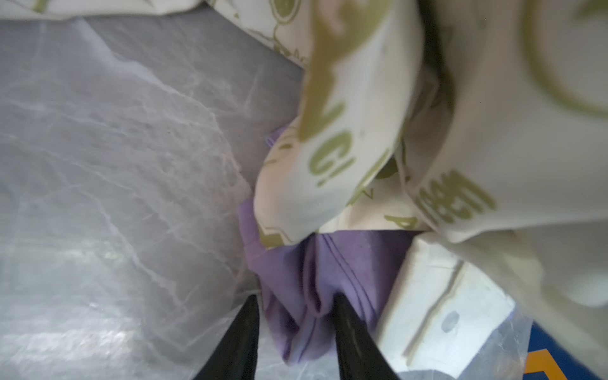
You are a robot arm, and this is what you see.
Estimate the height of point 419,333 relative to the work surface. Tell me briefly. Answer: It's 1.5 inches up.
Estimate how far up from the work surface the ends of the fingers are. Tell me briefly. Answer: The tips are 0.7 inches up.
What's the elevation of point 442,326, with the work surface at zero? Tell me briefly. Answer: Its height is 1.6 inches.
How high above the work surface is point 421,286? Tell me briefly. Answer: It's 1.7 inches up.
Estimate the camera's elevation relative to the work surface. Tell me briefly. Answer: It's 3.9 inches up.
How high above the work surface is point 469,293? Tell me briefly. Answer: Its height is 1.8 inches.
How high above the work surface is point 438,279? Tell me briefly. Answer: Its height is 1.7 inches.
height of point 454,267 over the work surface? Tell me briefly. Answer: Its height is 1.8 inches.
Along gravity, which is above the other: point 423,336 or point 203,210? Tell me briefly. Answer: It's point 423,336.
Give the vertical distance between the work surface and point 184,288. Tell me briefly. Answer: It's 0.0 inches up.
